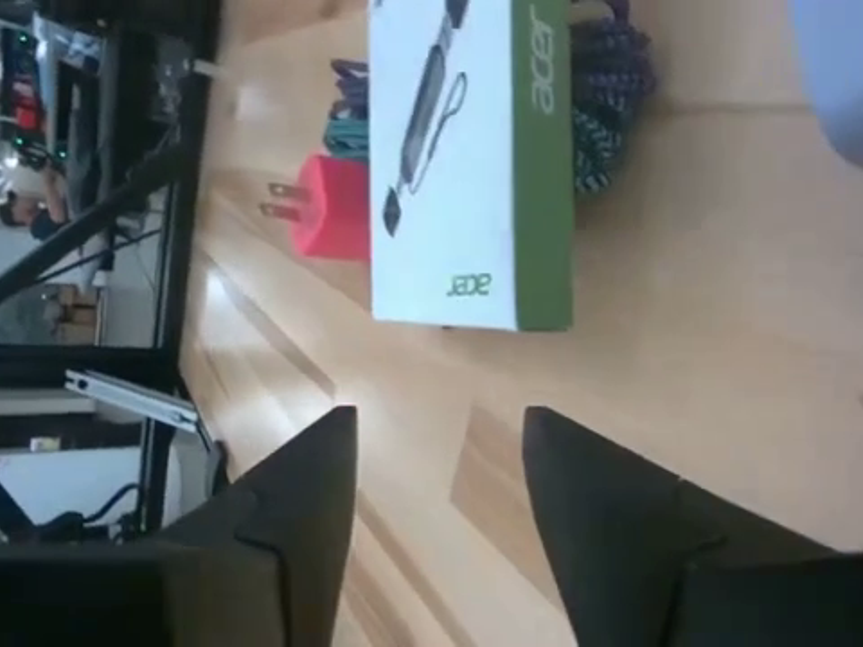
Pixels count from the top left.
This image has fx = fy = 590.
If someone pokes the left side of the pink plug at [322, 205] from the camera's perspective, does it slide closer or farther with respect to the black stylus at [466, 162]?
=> closer
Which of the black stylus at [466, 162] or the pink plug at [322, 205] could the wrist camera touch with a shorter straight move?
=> the black stylus
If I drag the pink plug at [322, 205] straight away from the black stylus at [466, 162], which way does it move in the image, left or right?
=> left
